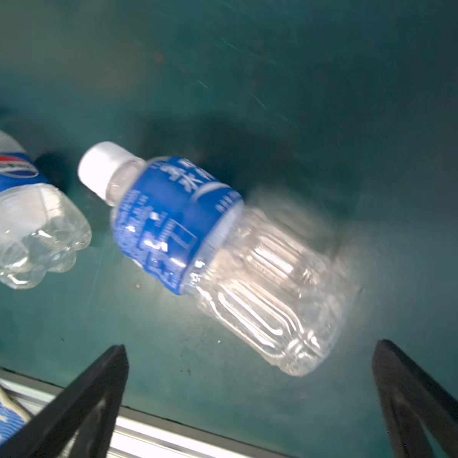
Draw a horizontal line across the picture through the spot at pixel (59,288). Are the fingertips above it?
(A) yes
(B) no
(B)
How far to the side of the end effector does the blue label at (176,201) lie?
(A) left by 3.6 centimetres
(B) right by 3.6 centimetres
(A)
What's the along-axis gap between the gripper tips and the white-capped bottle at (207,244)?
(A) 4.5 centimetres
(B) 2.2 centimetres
(A)
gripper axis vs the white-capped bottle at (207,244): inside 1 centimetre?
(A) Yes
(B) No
(B)
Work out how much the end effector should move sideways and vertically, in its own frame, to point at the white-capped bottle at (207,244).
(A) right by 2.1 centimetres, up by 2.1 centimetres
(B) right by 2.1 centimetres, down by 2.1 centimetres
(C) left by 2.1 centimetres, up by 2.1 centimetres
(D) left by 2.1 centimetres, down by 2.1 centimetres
(C)
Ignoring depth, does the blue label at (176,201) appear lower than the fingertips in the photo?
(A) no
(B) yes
(A)
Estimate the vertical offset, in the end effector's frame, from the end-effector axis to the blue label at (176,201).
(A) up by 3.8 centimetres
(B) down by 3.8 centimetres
(A)
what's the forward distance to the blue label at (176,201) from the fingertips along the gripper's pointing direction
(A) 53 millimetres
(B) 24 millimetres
(A)
